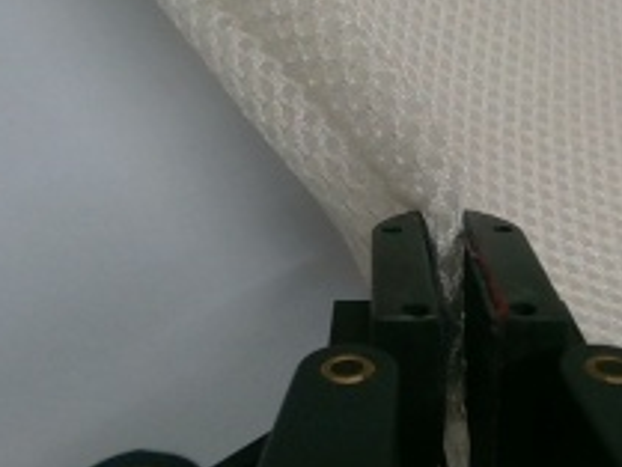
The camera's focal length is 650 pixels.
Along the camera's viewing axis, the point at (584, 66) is 17.4 cm out.
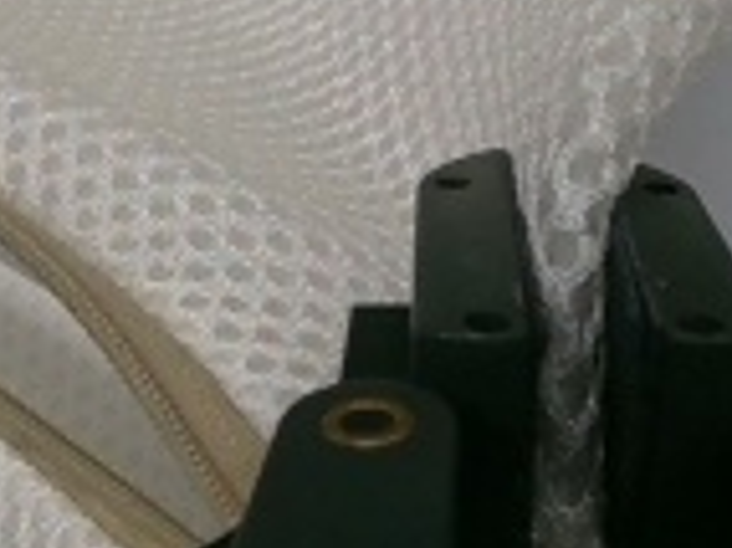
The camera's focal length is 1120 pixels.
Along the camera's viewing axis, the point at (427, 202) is 9.8 cm out.
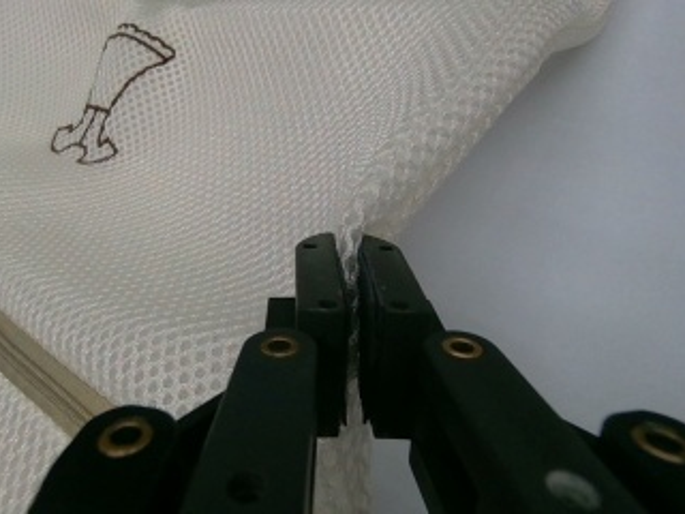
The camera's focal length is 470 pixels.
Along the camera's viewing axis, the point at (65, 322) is 13.9 cm out.
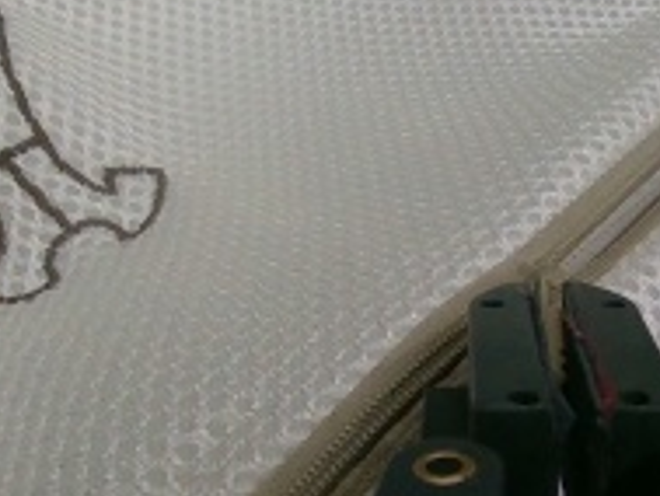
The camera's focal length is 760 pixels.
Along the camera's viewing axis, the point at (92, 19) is 20.6 cm out.
